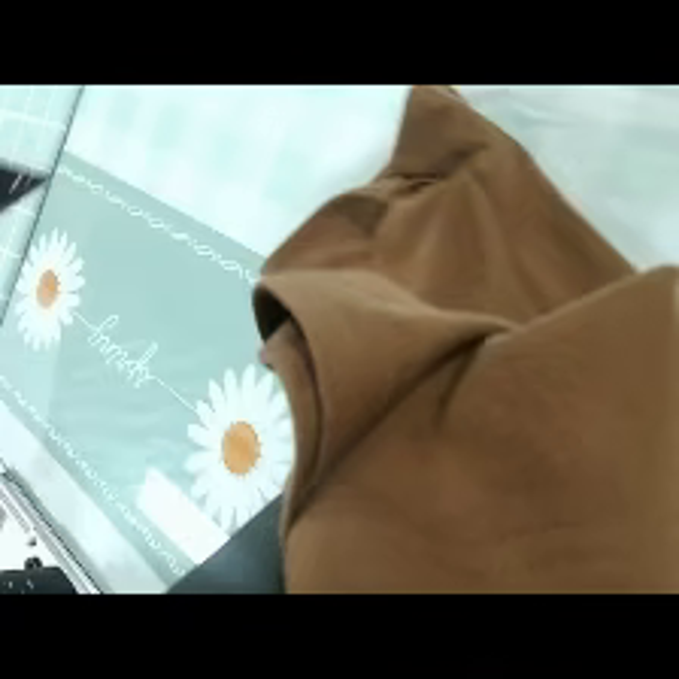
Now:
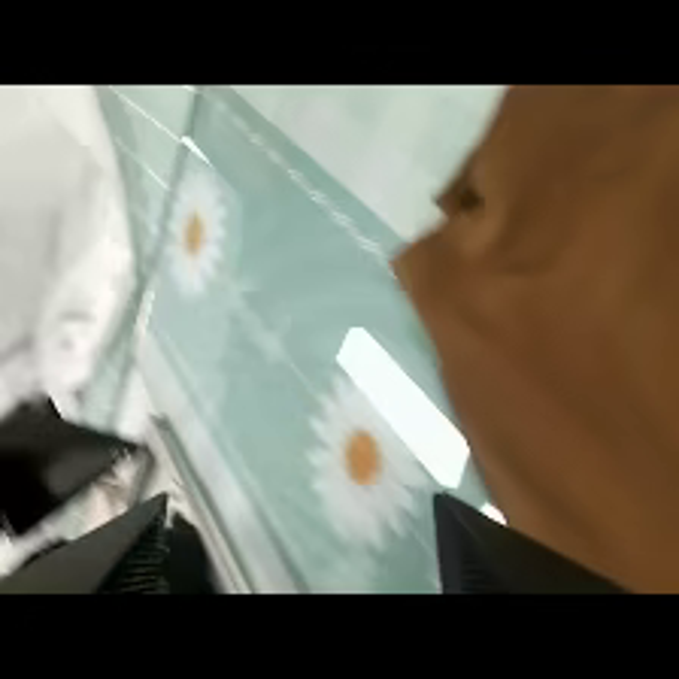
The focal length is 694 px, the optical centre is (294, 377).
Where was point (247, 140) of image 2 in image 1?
[107, 201]
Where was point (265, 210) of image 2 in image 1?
[128, 254]
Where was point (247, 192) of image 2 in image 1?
[108, 243]
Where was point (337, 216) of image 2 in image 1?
[201, 245]
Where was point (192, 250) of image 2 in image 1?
[45, 303]
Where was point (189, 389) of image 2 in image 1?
[39, 436]
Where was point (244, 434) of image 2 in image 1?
[106, 458]
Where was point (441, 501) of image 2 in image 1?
on the gripper
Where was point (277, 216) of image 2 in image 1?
[140, 256]
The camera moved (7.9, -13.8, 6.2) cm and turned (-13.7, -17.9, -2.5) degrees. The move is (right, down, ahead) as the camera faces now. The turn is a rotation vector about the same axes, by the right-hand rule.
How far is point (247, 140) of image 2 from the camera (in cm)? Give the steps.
Match in image 1: (107, 201)
Lens distortion: small
Without the rotation = (107, 201) rotated by (13.7, 17.9, 2.5) degrees = (334, 14)
Disparity in y = 14 - 140 = -126 px
Pixels from centre = 14 - 377 = -363 px
Depth = (focal length × move down - pixels from centre × move ahead) / disparity = (694 × (-13.8) - (-363) × 6.2) / (-126) = (-9577.2 - (-2250.6)) / (-126) = -7326.6 / (-126) = 58.1 cm
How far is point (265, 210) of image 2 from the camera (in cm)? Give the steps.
Match in image 1: (128, 254)
Lens distortion: small
Without the rotation = (128, 254) rotated by (13.7, 17.9, 2.5) degrees = (354, 73)
Disparity in y = 73 - 210 = -137 px
Pixels from centre = 73 - 377 = -304 px
Depth = (focal length × move down - pixels from centre × move ahead) / disparity = (694 × (-13.8) - (-304) × 6.2) / (-137) = (-9577.2 - (-1884.8)) / (-137) = -7692.4 / (-137) = 56.1 cm
